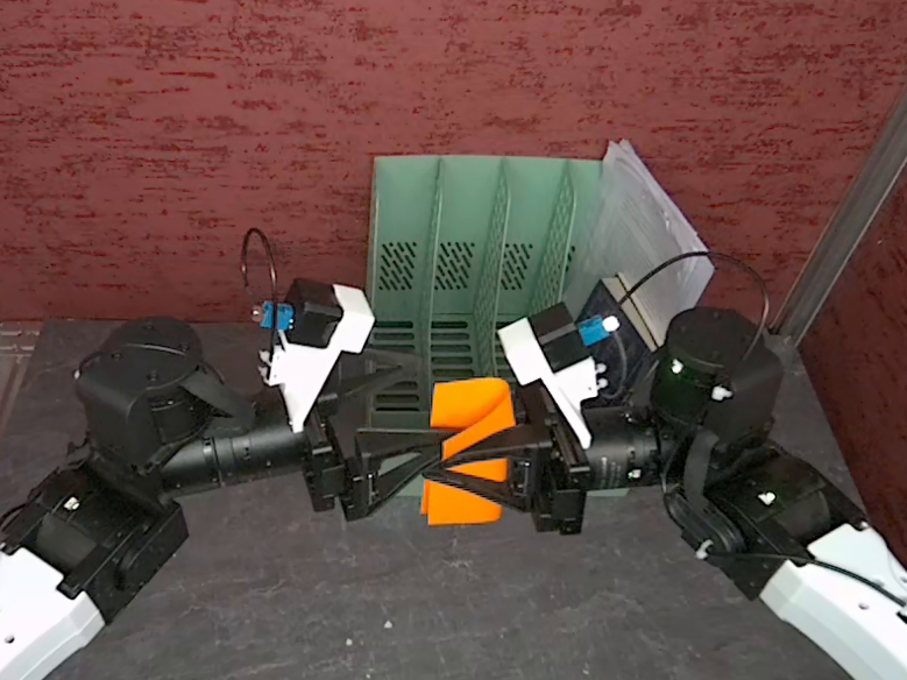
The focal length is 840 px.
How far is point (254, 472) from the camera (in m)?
0.545
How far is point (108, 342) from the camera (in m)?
0.481
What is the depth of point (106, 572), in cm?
47.9
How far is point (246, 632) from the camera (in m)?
0.937
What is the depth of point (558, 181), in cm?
106.8
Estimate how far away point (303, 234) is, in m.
1.149
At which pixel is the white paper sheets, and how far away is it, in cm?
(645, 242), 98.5 cm
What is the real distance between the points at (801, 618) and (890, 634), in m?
0.048
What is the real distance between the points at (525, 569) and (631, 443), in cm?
46.0
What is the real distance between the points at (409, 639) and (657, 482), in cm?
44.2
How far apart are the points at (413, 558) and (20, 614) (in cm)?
60.1
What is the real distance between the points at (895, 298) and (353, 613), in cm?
76.8
